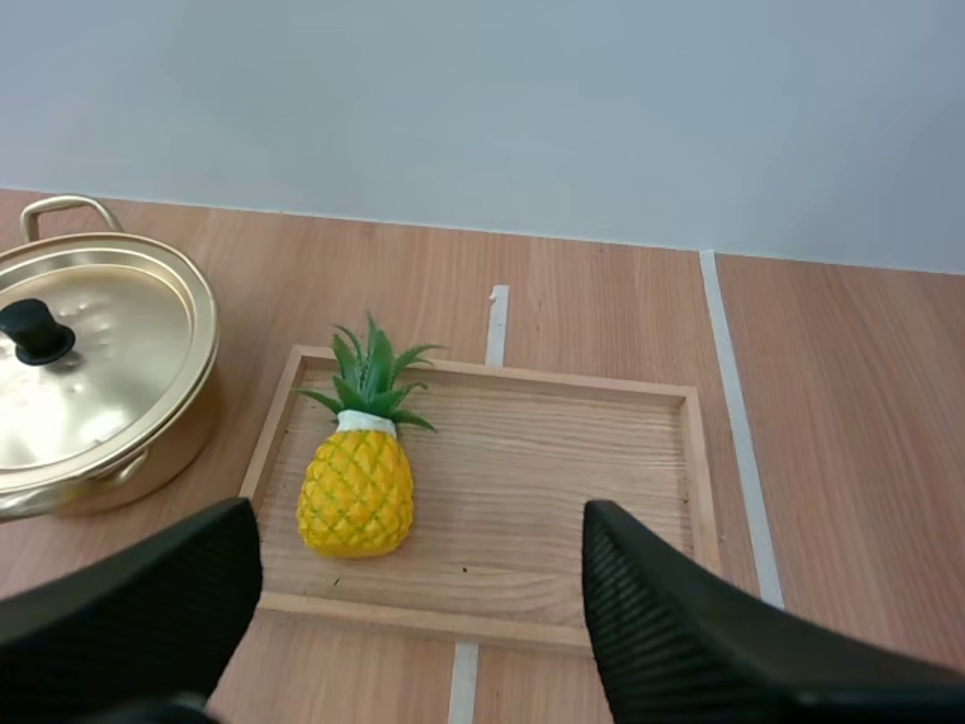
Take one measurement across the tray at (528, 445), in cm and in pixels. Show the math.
True size ~ 15.7 cm
Edges: (468, 639), (497, 368)
Size in pixels = sqrt((497 - 468)**2 + (639 - 368)**2) = 273 px
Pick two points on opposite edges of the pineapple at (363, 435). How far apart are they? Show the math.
True size ~ 12.7 cm
Edges: (356, 557), (370, 316)
Size in pixels = sqrt((370 - 356)**2 + (557 - 316)**2) = 241 px
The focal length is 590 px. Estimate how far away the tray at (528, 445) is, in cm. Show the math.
Depth = focal length * true size / size in pixels = 590 * 15.7 / 273 = 33.9 cm
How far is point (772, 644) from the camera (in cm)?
6.2
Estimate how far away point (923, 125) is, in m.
0.372
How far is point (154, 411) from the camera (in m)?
0.287
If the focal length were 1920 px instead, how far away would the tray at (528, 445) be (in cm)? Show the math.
Depth = focal length * true size / size in pixels = 1920 * 15.7 / 273 = 110.4 cm
